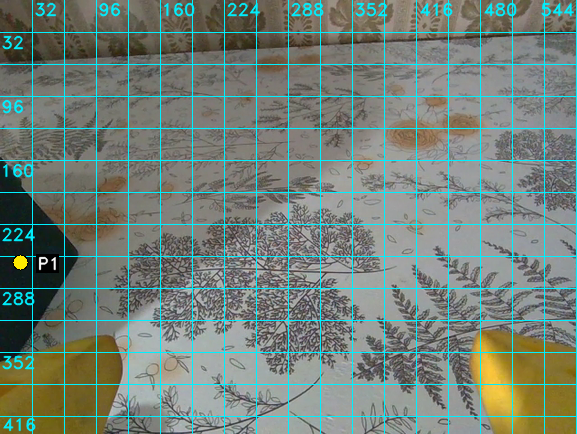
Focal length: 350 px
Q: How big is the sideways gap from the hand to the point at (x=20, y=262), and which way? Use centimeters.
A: 14.1 cm to the left
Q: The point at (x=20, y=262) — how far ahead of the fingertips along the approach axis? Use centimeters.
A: 8.5 cm
